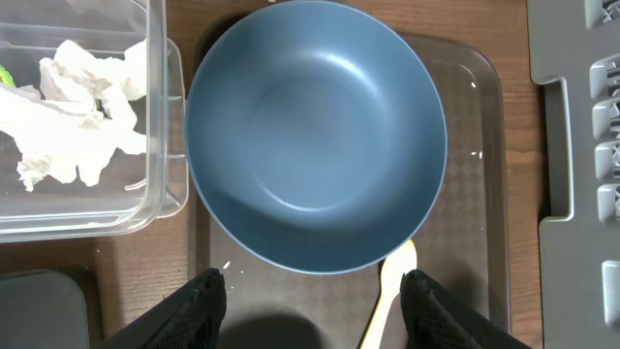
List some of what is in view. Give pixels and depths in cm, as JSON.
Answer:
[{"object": "brown tray", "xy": [476, 194], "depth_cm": 32.2}, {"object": "dark blue plate", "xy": [315, 136], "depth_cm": 27.6}]

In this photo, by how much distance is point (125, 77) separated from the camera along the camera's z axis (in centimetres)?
20.8

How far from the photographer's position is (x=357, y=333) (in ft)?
0.911

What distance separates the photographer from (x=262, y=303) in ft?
0.840

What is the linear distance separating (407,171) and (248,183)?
0.136 metres

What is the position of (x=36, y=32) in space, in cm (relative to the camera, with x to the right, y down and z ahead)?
(-19.5, -10.1, 22.0)

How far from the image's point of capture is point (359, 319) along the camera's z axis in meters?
0.279

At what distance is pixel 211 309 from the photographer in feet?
0.276

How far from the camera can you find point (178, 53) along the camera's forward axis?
0.248m

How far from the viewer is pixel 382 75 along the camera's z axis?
273 mm

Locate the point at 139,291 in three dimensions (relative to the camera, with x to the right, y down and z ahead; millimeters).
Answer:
(-131, 87, 235)

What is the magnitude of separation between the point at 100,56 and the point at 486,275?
39.6cm

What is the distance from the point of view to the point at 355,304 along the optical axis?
278 millimetres

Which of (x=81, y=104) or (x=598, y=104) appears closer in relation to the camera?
(x=81, y=104)

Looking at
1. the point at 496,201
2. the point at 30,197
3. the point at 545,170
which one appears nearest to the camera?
the point at 30,197

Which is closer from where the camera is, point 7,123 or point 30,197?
point 7,123

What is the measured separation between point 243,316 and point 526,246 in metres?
0.305

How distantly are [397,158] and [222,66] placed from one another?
0.164 meters
